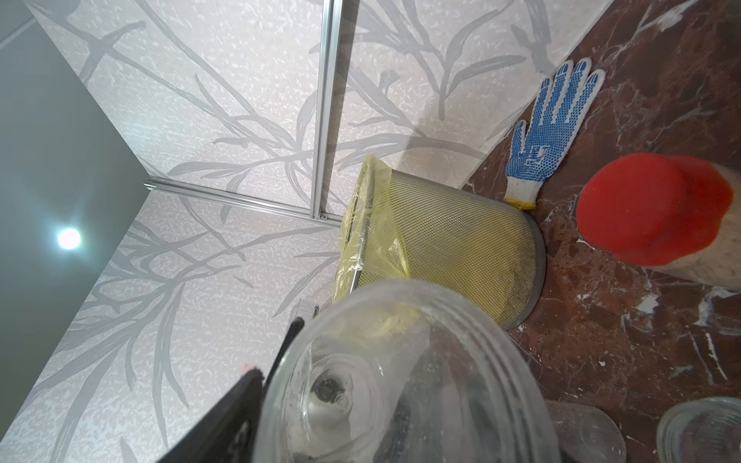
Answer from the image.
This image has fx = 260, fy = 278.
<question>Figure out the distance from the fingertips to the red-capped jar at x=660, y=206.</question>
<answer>That's about 0.204 m.</answer>
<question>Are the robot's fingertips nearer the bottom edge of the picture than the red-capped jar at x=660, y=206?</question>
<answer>Yes.</answer>
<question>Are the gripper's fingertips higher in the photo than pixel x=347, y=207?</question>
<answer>No.</answer>
